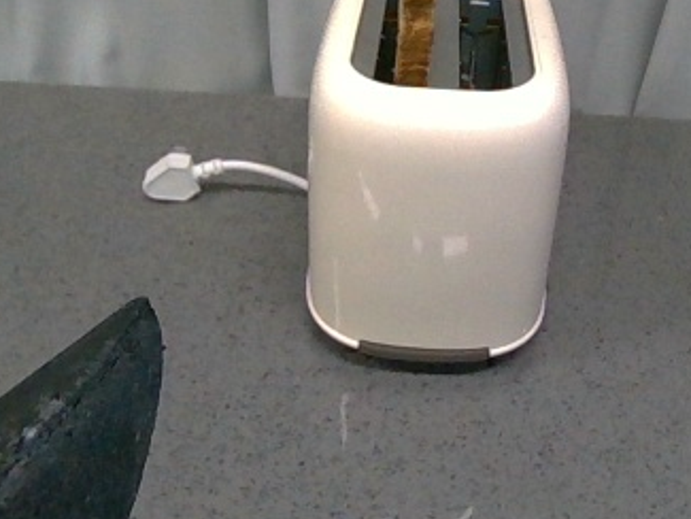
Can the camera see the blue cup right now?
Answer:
no
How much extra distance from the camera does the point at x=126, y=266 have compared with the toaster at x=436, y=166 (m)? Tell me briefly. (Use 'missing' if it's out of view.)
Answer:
The point at x=126, y=266 sits deeper in the scene than the toaster at x=436, y=166, by 0.156 meters.
